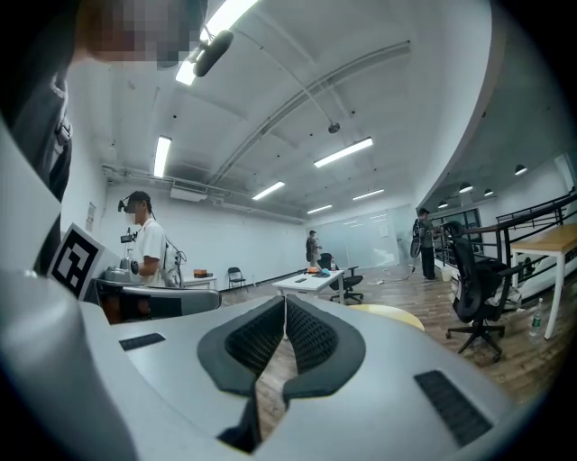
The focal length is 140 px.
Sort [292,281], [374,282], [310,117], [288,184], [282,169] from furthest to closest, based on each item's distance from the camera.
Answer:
1. [288,184]
2. [282,169]
3. [374,282]
4. [310,117]
5. [292,281]

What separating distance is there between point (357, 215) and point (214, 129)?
6382mm

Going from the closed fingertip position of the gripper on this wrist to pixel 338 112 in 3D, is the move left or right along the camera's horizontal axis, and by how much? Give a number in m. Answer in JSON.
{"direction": "right", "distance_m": 1.089}

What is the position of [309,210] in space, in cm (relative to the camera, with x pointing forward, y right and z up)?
(699.5, 121.8, 94.9)

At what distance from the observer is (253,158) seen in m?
3.536

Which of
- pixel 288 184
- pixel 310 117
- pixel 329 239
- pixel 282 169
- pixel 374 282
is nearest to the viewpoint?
pixel 310 117

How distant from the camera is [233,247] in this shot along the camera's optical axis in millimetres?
4712

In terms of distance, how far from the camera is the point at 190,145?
2.345 metres

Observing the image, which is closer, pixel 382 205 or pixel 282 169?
pixel 282 169

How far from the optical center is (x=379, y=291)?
259.6cm

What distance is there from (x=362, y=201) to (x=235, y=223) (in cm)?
577.9

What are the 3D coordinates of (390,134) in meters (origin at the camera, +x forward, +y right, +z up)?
(2.666, 2.784, 2.505)

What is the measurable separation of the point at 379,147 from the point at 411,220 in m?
3.531

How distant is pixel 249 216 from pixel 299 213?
3129 millimetres

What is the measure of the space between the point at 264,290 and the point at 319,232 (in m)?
4.343

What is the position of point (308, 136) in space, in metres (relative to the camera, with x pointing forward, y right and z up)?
(2.913, 0.545, 2.234)

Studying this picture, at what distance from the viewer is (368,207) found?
580.2 centimetres

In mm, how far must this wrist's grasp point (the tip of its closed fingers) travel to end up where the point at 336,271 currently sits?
2033

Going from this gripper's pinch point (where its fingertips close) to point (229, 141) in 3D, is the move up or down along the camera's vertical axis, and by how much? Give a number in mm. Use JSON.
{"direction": "up", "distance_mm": 1930}

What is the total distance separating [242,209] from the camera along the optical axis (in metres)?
4.742

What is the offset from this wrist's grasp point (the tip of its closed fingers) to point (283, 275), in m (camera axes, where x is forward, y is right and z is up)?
(5.935, -0.120, -2.091)

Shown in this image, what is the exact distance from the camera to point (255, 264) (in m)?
5.175

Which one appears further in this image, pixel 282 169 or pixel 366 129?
pixel 282 169

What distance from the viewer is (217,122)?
2.006 meters

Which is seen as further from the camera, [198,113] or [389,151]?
[389,151]

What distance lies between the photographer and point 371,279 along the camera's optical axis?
3657 mm

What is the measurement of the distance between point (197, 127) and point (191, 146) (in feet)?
1.902
